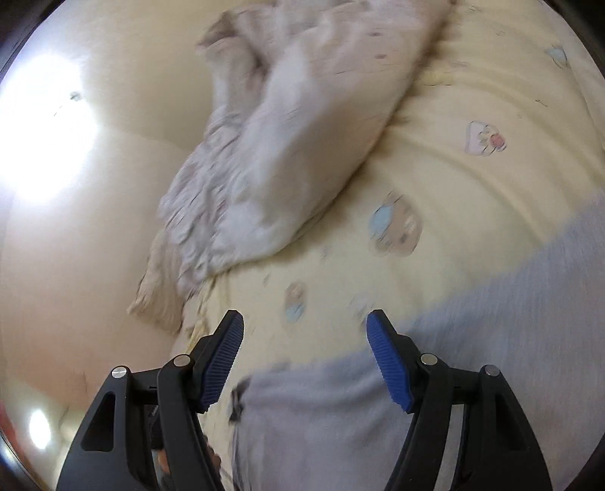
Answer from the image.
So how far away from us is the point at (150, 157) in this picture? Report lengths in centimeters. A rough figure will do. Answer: 124
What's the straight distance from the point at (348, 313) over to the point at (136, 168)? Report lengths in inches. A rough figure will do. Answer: 64
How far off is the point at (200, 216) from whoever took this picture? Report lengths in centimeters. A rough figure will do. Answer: 70
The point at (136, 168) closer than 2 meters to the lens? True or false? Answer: True
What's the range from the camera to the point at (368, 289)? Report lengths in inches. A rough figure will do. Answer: 7
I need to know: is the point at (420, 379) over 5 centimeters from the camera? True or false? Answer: True
